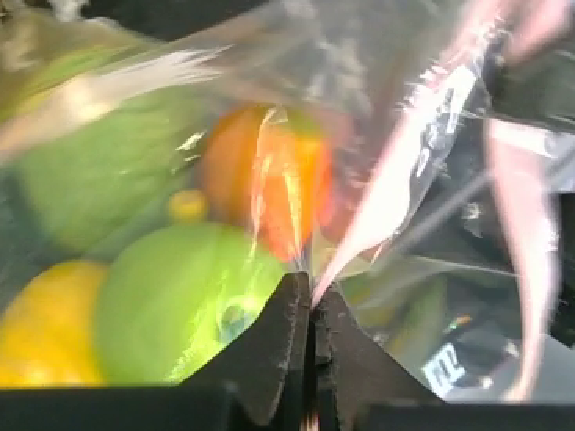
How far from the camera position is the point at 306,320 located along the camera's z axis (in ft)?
0.374

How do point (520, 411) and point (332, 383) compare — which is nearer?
point (520, 411)

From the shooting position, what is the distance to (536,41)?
14.4 centimetres

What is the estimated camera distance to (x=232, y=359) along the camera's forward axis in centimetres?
9.4

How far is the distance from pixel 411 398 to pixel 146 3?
0.328 meters

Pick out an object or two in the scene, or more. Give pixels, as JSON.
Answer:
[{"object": "zip-top bag", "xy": [242, 57]}]

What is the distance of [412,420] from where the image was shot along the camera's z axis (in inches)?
1.30

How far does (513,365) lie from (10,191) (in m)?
0.414

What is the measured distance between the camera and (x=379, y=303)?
435mm

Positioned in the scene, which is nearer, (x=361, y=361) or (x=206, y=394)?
(x=206, y=394)

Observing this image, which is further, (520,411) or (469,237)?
(469,237)

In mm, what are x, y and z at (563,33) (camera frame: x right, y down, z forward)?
(65, -43, 139)

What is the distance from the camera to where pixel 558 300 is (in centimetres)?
35.2

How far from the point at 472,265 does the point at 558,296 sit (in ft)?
0.289

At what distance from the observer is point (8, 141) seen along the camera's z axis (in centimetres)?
31.6

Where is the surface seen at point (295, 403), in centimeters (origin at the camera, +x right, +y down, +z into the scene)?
(0.1, 2.4, 7.9)

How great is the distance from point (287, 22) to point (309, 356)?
1.122 ft

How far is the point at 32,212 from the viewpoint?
31.7 centimetres
